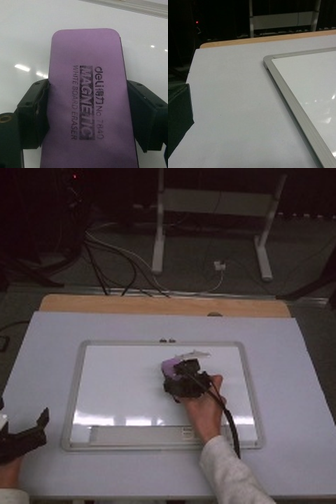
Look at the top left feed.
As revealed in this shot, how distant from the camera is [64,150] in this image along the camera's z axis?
7.5cm

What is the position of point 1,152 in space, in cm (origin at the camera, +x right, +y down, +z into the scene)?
(-2.7, 2.2, 4.7)

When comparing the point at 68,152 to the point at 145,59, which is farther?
the point at 145,59

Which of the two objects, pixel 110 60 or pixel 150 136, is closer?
pixel 150 136

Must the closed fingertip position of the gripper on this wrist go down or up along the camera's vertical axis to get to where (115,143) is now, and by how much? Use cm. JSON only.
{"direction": "down", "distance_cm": 2.3}

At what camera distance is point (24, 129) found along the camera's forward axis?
0.223ft

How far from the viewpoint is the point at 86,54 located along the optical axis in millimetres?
93

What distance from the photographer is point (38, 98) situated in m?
0.073

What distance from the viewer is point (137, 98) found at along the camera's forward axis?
0.258 ft

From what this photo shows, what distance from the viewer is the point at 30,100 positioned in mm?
69

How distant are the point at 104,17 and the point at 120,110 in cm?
11.3

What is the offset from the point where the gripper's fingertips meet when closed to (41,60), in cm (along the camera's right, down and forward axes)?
(-3.8, -2.8, 2.4)

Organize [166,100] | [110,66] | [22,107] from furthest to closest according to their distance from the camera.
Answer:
[166,100], [110,66], [22,107]

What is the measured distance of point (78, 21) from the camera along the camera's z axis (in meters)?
0.156

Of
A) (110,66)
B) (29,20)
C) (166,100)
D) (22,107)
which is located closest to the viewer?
(22,107)

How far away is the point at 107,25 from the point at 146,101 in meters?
0.105

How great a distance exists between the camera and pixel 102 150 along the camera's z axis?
7.5 centimetres

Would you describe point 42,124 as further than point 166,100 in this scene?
No

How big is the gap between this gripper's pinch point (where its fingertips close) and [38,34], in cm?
8.0

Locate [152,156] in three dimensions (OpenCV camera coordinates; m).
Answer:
(0.045, 0.049, 0.105)

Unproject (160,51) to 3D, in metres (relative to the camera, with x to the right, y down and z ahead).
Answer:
(0.069, -0.030, 0.144)

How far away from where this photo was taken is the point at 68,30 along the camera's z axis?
9.9cm

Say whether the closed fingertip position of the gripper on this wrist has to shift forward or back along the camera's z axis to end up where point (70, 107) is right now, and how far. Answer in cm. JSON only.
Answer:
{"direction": "back", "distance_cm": 3.0}

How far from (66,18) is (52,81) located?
3.78 inches

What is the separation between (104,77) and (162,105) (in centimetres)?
3.2

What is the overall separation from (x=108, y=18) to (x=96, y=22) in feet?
0.042

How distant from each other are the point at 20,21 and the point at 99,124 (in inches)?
5.36
